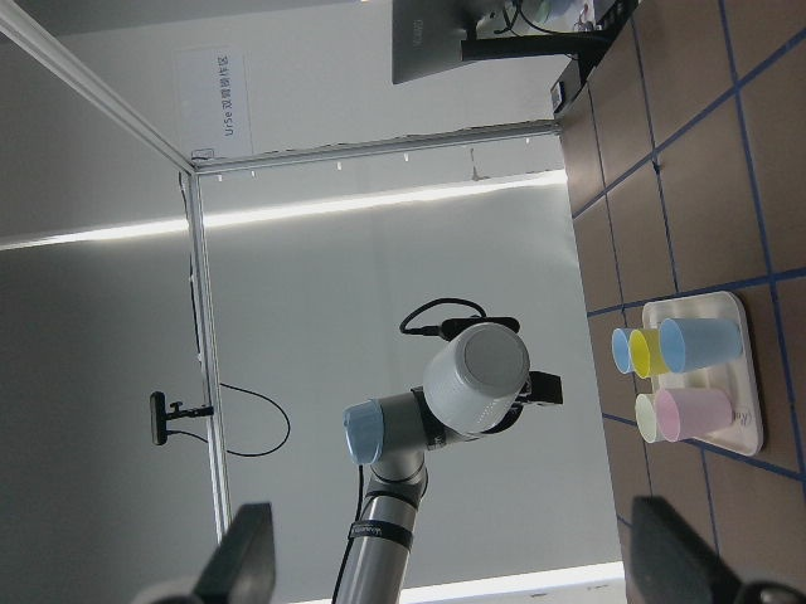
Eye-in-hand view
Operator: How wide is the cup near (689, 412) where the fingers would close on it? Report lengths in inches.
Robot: I'd put it at 2.6 inches.
